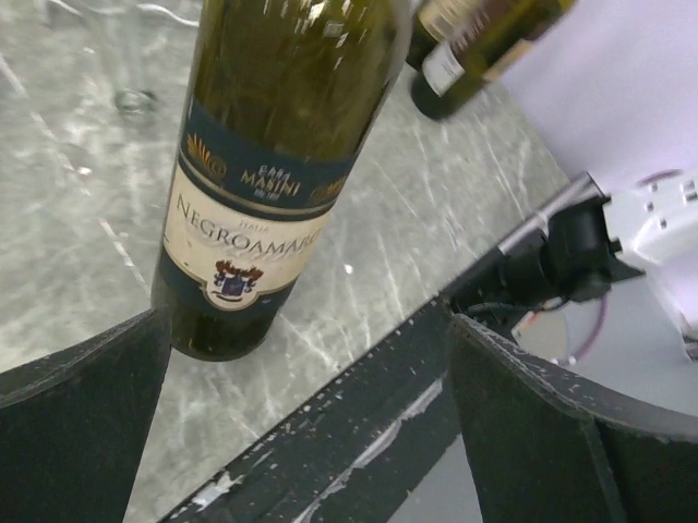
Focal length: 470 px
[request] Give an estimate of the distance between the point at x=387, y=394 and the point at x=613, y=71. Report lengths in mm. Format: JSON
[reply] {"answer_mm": 540}
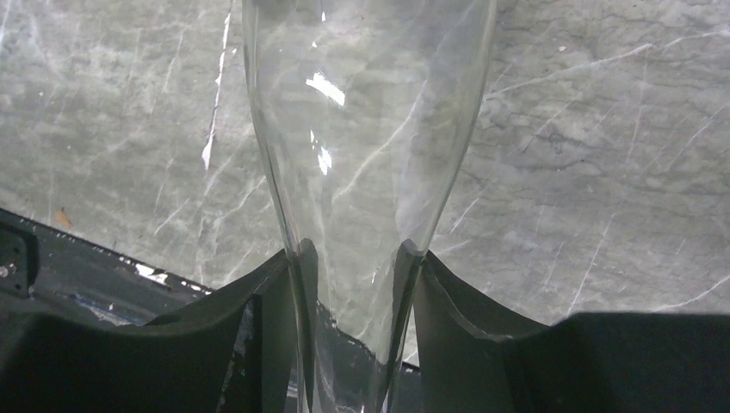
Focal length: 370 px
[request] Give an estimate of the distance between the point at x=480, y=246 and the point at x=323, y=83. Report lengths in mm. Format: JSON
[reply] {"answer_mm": 155}
